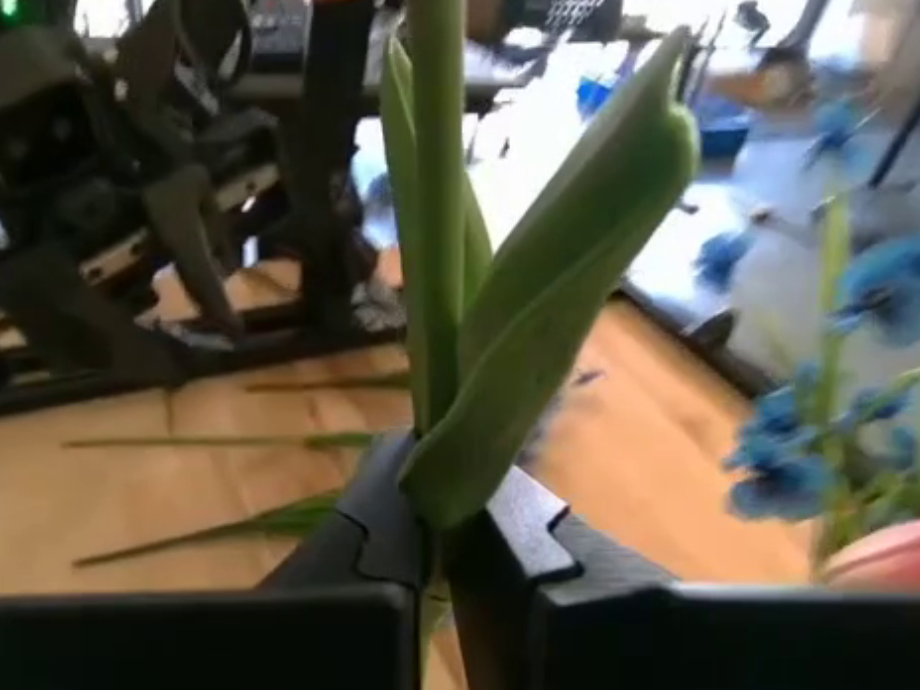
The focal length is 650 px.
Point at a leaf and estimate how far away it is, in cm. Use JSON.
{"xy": [615, 189], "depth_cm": 6.8}
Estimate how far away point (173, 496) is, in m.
0.494
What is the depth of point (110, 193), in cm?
25.7
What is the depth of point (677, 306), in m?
0.764
